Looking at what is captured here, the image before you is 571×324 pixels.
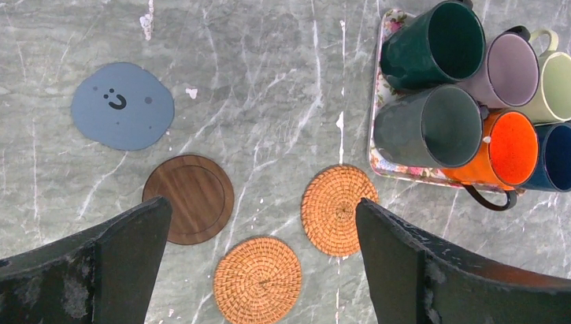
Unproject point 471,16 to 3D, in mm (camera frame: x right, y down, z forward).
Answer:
(206, -161, 381)

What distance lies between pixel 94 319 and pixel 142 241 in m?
0.034

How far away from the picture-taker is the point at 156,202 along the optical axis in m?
0.133

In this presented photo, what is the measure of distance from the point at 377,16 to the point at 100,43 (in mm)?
330

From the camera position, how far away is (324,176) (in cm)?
40.1

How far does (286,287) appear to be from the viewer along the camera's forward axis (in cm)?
37.8

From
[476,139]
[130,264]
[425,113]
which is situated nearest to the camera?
[130,264]

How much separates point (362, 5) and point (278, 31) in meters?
0.126

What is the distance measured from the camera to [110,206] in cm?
31.5

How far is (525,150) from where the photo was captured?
42.2 cm

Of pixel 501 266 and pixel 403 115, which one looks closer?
pixel 501 266

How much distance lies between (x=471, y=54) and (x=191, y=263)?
38.9cm

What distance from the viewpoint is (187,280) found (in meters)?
0.341

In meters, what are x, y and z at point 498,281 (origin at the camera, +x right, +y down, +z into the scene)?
(0.037, 0.021, 0.060)

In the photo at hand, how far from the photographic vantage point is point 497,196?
0.522m

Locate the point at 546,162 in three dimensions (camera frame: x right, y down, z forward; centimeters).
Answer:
(36.4, 0.0, 48.1)

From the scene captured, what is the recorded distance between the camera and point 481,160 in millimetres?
398

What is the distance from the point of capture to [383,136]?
409 millimetres

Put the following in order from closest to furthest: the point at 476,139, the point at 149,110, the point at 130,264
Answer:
1. the point at 130,264
2. the point at 149,110
3. the point at 476,139

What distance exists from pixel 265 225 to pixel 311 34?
0.230 metres

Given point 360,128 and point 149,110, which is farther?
point 360,128

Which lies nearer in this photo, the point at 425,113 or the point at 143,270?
the point at 143,270

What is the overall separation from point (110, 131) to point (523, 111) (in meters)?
0.491
